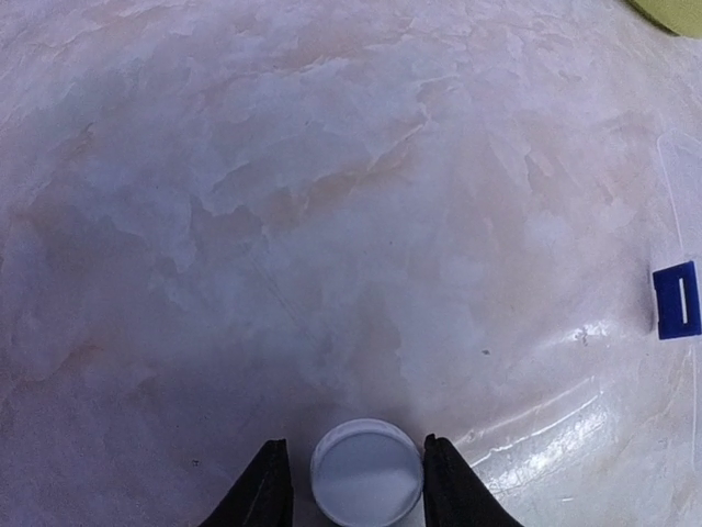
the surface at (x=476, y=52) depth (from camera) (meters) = 0.129
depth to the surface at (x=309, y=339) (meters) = 0.105
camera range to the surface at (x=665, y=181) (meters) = 0.126
